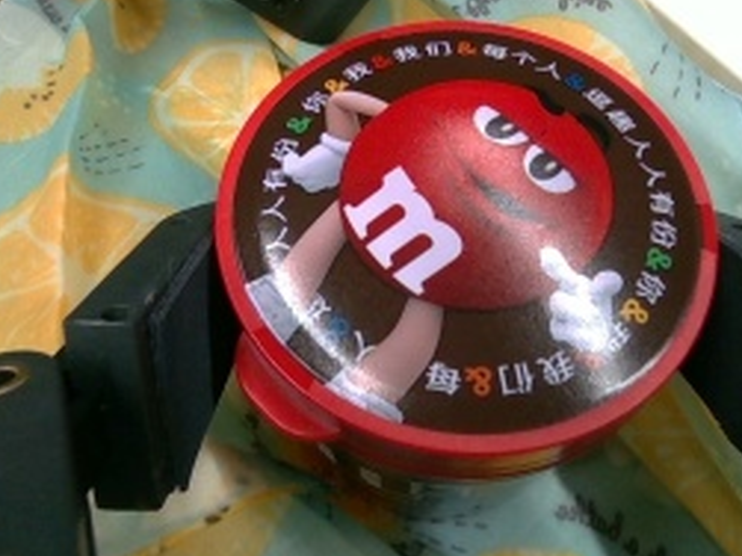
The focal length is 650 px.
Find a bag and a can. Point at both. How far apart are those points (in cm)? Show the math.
Bag: pixel (66, 235), depth ≈ 11.5 cm
Can: pixel (465, 235), depth ≈ 6.9 cm
Offset across the image ≈ 6.6 cm
Depth offset = 11.5 - 6.9 = 4.6 cm
Total distance = √(offset across the image² + depth offset²) = √(6.6² + 4.6²) = 8.0 cm
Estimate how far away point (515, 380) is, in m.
0.063
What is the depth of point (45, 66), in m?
0.140
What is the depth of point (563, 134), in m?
0.076
